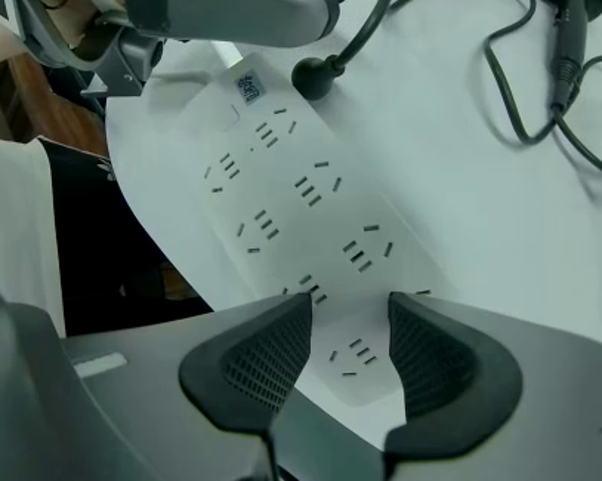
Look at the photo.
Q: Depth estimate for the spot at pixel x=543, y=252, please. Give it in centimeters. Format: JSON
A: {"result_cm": 10.0}
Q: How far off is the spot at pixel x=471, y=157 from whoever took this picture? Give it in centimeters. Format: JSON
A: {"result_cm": 11.0}
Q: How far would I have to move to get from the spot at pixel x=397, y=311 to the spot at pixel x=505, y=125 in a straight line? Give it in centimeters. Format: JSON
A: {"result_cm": 14.5}
